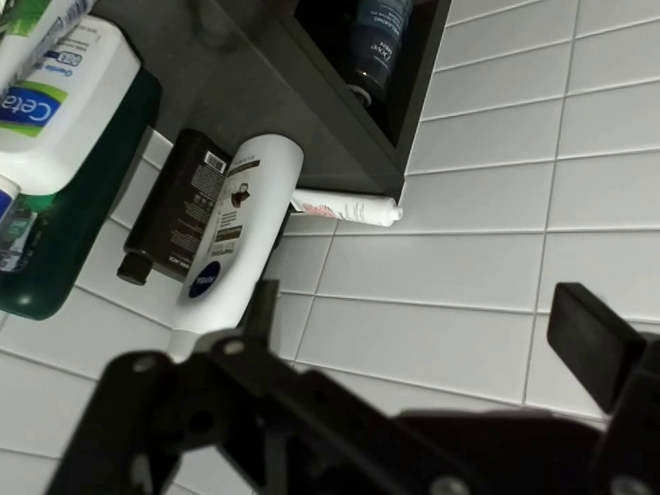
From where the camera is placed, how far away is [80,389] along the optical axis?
0.47 metres

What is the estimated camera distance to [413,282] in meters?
0.50

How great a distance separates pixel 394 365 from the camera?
0.47 m

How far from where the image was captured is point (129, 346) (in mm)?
509

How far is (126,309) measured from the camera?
50.6 cm

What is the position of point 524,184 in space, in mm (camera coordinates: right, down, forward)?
(187, -61, 488)

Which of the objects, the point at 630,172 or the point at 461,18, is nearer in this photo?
the point at 630,172

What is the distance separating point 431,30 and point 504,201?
258 millimetres

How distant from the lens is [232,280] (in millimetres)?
415

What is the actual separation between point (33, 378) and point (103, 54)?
28.0cm

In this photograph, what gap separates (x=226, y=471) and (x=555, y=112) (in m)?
0.50

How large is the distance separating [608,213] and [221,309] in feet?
1.10

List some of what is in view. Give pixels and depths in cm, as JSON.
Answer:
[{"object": "dark brown bottle", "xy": [179, 200], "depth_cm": 48.5}, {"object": "Cetaphil pump bottle", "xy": [86, 103], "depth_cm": 36.4}, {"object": "Nivea bottle", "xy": [240, 227], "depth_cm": 44.0}, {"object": "dark green bottle", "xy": [69, 234], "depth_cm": 37.9}, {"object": "white tube", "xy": [357, 207], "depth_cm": 51.8}]

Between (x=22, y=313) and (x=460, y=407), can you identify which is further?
(x=460, y=407)

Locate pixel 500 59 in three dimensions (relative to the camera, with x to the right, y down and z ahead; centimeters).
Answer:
(19.3, -21.3, 57.4)

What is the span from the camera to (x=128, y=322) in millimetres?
507

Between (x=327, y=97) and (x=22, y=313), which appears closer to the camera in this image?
(x=22, y=313)

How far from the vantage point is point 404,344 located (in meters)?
0.48
